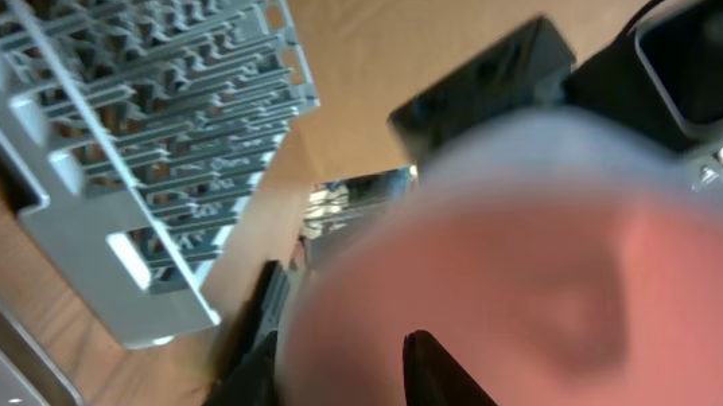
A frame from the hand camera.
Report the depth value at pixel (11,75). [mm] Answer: 259 mm
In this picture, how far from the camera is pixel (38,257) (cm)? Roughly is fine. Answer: 32 cm
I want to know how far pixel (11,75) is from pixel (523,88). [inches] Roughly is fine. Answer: 12 in
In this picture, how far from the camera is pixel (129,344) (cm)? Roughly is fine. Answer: 38 cm
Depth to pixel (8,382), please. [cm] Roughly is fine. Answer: 28 cm
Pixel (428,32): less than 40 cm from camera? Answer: No
